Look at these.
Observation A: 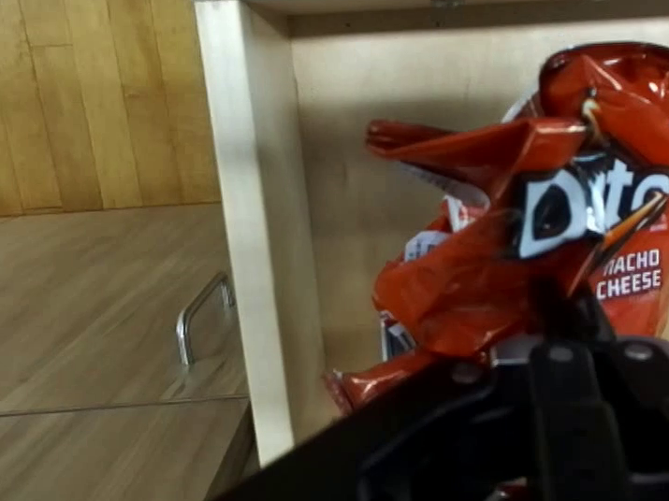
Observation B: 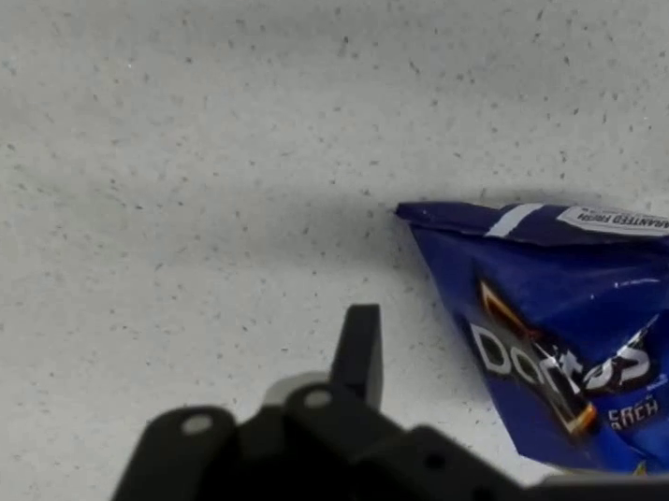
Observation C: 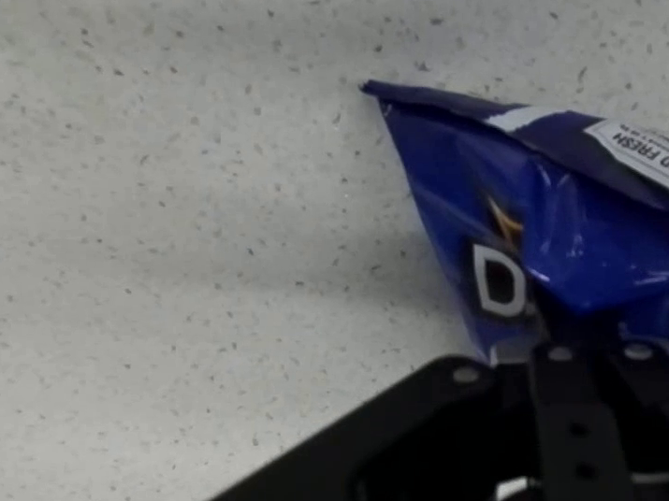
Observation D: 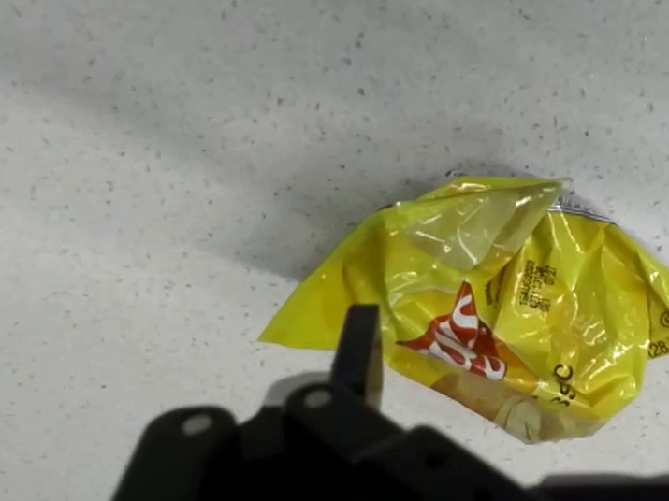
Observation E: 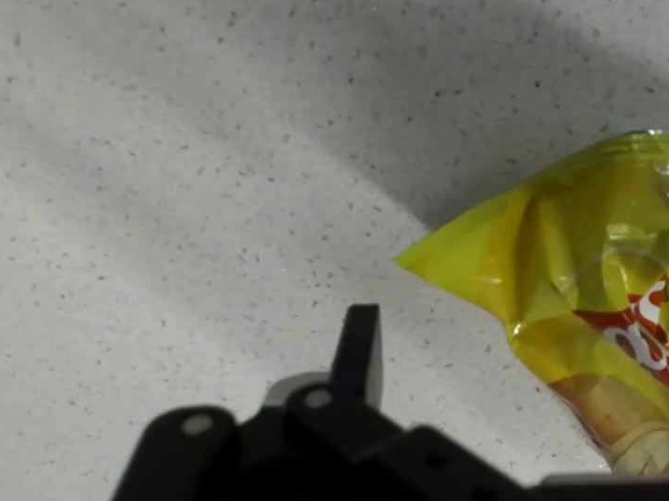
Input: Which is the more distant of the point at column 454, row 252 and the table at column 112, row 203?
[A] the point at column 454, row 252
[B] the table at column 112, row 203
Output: B
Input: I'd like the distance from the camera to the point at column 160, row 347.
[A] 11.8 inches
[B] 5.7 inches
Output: A
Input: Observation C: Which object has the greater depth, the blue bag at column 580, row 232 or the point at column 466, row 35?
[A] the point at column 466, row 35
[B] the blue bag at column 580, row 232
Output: A
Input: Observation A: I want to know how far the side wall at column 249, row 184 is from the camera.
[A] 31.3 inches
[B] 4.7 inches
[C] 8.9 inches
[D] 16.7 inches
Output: C
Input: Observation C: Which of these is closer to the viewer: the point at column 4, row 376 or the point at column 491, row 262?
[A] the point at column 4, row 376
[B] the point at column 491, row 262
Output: B
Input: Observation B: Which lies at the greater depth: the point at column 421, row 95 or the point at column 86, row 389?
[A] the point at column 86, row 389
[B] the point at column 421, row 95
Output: A
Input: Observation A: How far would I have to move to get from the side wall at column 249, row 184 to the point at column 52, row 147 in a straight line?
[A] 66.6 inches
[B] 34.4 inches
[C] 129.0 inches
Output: B
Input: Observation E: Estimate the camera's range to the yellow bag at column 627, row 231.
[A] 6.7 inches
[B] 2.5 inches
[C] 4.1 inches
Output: A
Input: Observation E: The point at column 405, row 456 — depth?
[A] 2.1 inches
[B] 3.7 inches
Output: B
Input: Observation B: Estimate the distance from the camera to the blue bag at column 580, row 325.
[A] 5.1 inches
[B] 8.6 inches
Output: B
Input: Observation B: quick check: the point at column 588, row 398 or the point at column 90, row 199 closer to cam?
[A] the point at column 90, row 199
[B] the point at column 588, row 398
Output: B
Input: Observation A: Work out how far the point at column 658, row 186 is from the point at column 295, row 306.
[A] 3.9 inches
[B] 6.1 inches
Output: B
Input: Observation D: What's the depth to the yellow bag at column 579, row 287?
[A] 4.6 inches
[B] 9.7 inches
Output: B
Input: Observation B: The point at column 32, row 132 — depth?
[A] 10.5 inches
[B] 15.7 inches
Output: A
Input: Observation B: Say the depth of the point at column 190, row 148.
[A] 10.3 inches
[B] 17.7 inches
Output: A
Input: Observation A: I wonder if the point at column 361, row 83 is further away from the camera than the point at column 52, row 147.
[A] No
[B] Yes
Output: A
